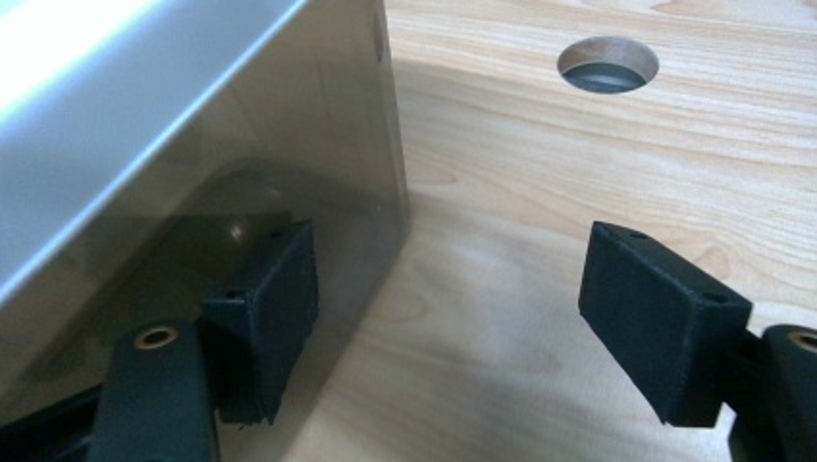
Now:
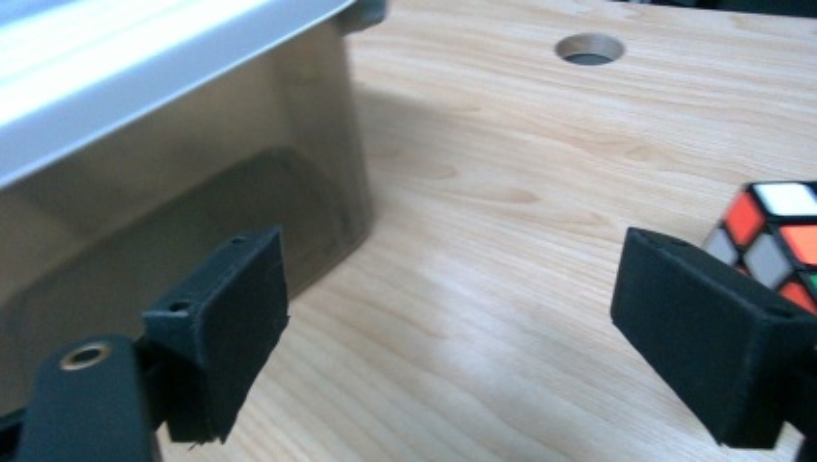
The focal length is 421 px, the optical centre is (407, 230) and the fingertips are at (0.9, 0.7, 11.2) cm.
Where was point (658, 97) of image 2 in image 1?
[722, 150]
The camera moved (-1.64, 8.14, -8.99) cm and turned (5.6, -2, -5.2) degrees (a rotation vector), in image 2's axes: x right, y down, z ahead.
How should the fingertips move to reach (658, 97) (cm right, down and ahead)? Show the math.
Match in image 1: (722, 150)
Lens distortion: small
Without the rotation = (722, 150) rotated by (-5.6, 2, 5.2) degrees = (746, 220)
Shift in y = 220 - 97 = 123 px
Pixels from centre = 220 - 230 = -10 px
Depth = (focal length × move down - pixels from centre × move ahead) / shift = (421 × 8.14 - (-10) × (-8.99)) / 123 = (3426.94 - 89.9) / 123 = 3337.04 / 123 = 27.1 cm
Right of the camera ≈ 16.3 cm
Down from the camera ≈ -8.7 cm
Offset = (right, down, depth) - fingertips = (16.3, -8.7, 27.1) - (0.9, 0.7, 11.2) = (15.4, -9.4, 15.9) cm
Is that point where the fingertips would close? no
